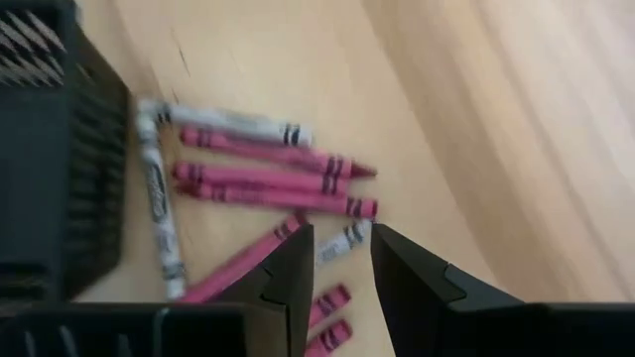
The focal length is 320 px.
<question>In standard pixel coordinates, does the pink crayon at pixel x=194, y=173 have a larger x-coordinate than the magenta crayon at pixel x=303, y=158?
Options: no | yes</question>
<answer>no</answer>
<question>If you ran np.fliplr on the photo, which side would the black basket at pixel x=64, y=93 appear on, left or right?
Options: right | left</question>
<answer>right</answer>
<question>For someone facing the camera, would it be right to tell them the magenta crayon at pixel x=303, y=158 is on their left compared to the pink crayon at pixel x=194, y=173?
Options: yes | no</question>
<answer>yes</answer>
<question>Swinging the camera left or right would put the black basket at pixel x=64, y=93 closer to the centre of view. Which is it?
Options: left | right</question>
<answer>left</answer>
